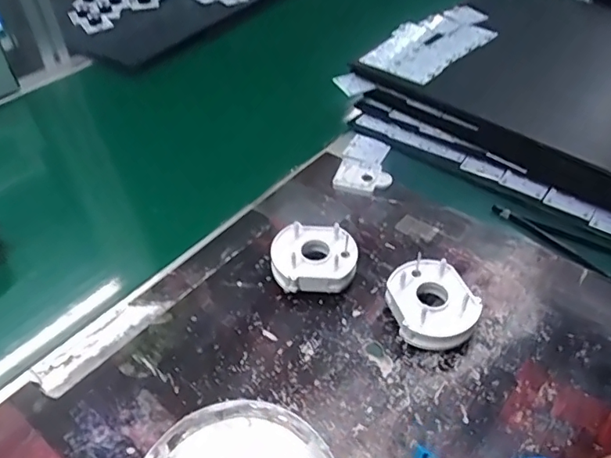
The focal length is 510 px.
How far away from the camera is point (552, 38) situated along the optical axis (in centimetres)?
53.8

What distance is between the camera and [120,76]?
81.7 centimetres

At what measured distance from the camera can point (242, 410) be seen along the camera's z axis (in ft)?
1.16

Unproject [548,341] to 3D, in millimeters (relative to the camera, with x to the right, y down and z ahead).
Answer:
(186, 86, 392)

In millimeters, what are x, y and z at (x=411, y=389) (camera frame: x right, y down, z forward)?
(75, 114, 365)

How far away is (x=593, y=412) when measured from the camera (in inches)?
13.79

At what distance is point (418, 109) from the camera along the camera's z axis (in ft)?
1.88

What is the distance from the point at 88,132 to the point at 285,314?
618mm

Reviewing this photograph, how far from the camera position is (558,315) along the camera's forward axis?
40.7 centimetres

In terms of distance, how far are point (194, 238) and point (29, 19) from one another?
46.5 centimetres

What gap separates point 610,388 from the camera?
0.36 m

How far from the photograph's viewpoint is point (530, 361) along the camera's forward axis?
0.38 meters

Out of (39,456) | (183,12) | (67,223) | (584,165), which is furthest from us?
(67,223)

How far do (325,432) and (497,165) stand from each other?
330 mm

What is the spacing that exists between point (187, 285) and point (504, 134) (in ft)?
1.10

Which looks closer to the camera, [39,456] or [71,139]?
[39,456]

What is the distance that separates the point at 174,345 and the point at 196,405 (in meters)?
0.06

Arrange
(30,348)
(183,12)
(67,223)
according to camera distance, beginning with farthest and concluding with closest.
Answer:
(67,223) → (183,12) → (30,348)

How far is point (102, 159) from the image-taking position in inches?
35.32

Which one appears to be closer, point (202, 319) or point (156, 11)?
point (202, 319)

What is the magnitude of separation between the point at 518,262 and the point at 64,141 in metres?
0.76

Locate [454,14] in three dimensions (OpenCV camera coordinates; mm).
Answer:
(209, -302, 722)

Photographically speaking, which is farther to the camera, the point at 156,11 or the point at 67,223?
the point at 67,223
